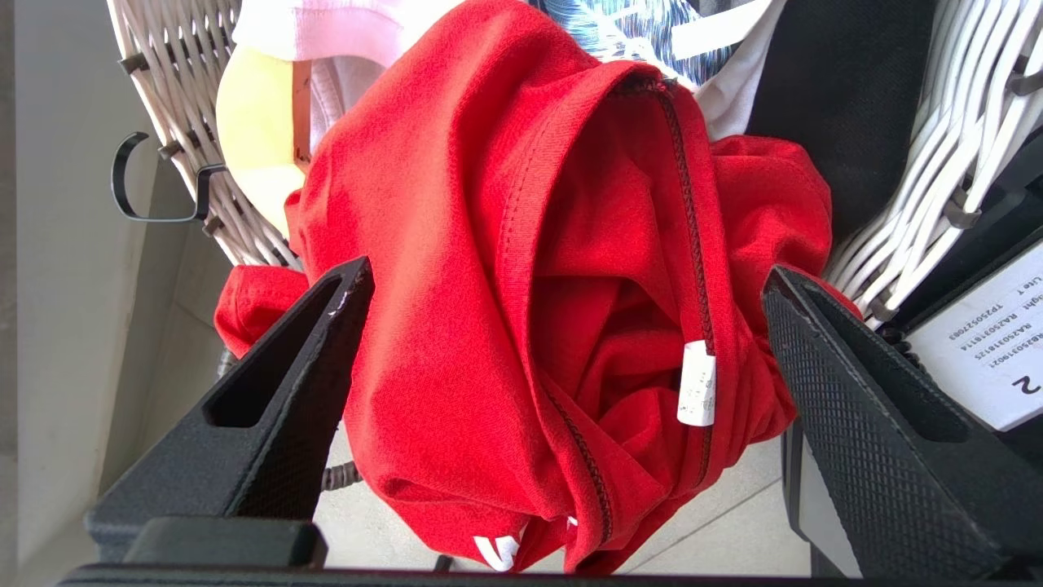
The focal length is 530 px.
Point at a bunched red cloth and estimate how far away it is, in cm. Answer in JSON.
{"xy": [489, 244], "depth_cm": 15.2}
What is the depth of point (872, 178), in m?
0.20
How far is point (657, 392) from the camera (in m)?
0.18
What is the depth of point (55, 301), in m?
0.57
